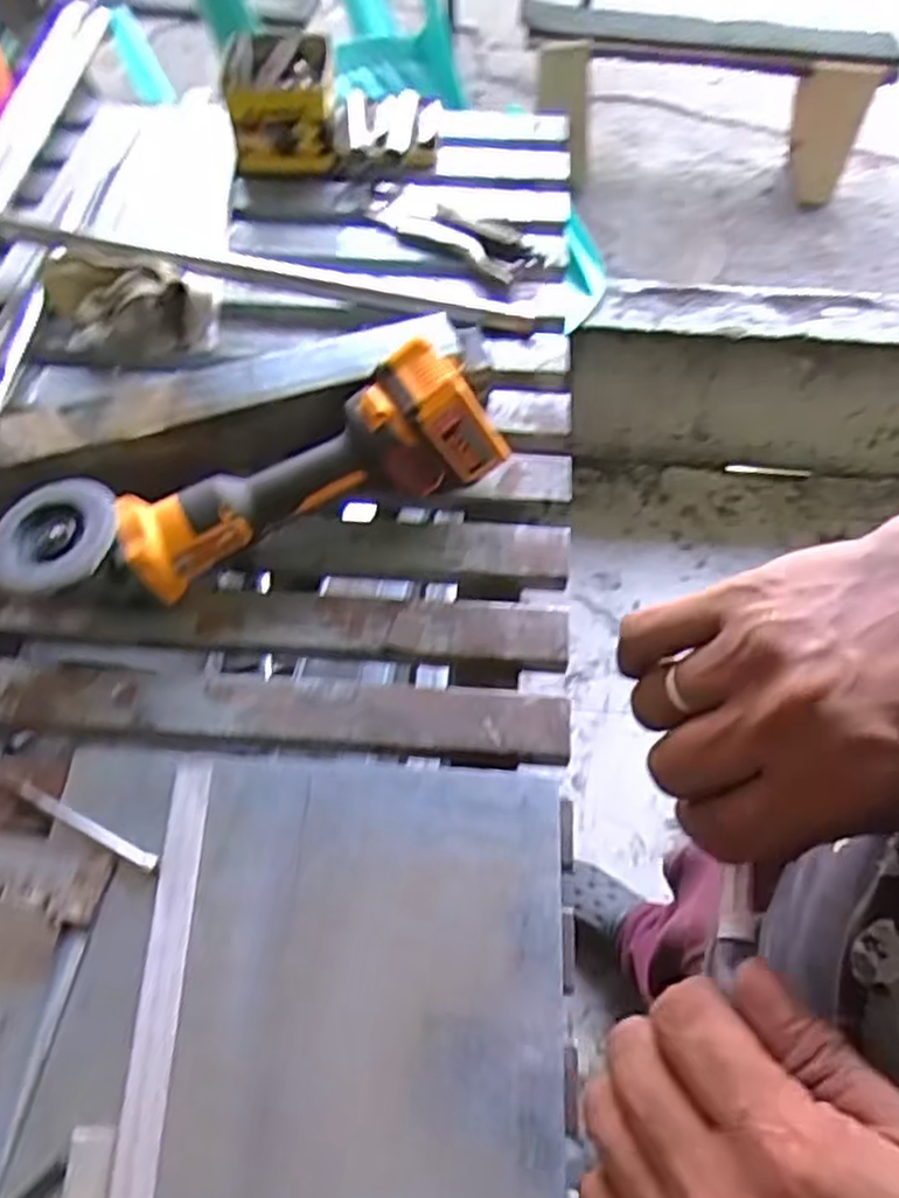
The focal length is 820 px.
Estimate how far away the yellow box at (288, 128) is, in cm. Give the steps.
Opposite edges: (234, 133), (333, 133)
True size ~ 11.0 cm
Apparent size = 333 - 234 = 99 px
Depth = focal length * true size / apparent size = 820 * 11.0 / 99 = 91.1 cm
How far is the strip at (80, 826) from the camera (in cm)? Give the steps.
Opposite edges: (3, 780), (157, 868)
True size ~ 12.0 cm
Apparent size = sqrt((157 - 3)**2 + (868 - 780)**2) = 177 px
Depth = focal length * true size / apparent size = 820 * 12.0 / 177 = 55.6 cm
